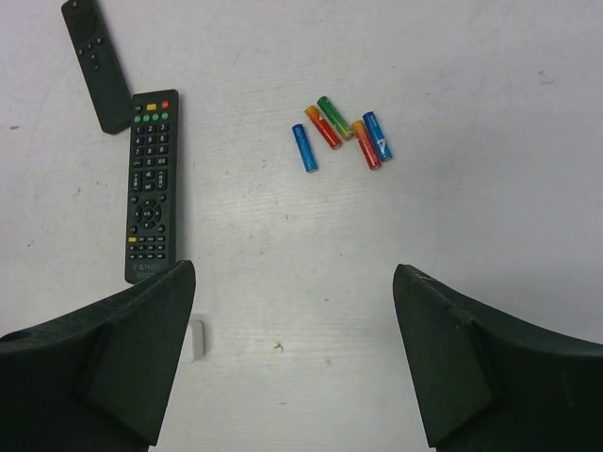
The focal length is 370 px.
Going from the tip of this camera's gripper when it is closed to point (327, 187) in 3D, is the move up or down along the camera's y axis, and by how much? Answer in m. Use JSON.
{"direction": "up", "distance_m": 0.051}

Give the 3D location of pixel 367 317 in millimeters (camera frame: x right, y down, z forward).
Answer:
(58, 78, 313)

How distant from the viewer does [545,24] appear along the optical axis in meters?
0.292

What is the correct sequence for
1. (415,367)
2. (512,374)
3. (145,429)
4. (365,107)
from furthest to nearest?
(365,107) → (415,367) → (145,429) → (512,374)

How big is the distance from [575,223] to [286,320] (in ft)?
0.797

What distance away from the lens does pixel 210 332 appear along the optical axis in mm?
343

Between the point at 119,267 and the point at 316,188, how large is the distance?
0.694 ft

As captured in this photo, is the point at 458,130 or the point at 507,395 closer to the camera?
the point at 507,395

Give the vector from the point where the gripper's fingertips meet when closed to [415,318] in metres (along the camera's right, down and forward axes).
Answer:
(0.041, 0.012, -0.028)

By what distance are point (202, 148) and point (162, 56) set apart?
0.105 m

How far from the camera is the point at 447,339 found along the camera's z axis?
96 mm

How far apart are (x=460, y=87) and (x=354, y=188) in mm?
120

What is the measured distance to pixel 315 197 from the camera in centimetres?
32.7

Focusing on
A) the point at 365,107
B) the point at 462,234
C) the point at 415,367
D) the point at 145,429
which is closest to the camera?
the point at 145,429

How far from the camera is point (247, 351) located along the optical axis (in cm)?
33.4

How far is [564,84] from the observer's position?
0.287 metres

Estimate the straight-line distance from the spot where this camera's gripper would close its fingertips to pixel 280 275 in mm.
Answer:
184

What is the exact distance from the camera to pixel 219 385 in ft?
1.112

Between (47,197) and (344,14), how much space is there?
35.1 cm

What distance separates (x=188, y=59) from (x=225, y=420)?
34.3 centimetres

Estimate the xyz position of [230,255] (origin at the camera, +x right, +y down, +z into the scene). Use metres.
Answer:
(-0.064, 0.028, 0.342)

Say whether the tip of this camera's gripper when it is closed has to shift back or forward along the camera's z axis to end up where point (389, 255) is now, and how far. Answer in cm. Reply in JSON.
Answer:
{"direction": "forward", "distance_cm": 16.2}

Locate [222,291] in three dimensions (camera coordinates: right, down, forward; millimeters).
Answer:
(-71, 61, 342)

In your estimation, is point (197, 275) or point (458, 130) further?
point (197, 275)

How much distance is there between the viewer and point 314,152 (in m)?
0.328

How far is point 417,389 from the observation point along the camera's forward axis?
11.9 cm

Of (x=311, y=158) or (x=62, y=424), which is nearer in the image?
(x=62, y=424)
